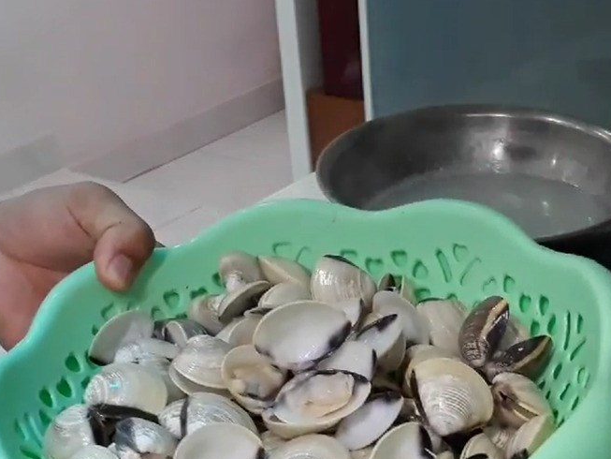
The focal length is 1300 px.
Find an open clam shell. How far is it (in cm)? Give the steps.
Location: (320, 398)
Edge pixels: (272, 410), (370, 386)
Apparent size = √((370 − 272)² + (410 − 386)²) = 101 px
Physical size ≈ 4.3 cm
Distance = focal length × physical size / apparent size = 1300 × 4.3 / 101 = 55.3 cm
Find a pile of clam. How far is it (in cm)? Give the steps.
Location: (298, 409)
Edge pixels: (44, 443), (542, 368)
Apparent size = √((542 − 44)² + (443 − 368)²) = 504 px
Physical size ≈ 21.6 cm
Distance = focal length × physical size / apparent size = 1300 × 21.6 / 504 = 55.7 cm
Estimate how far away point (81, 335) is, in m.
0.616
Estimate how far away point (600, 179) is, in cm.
83.0
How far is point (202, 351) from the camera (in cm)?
59.3
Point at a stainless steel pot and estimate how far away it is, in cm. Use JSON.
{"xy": [490, 167], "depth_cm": 88.2}
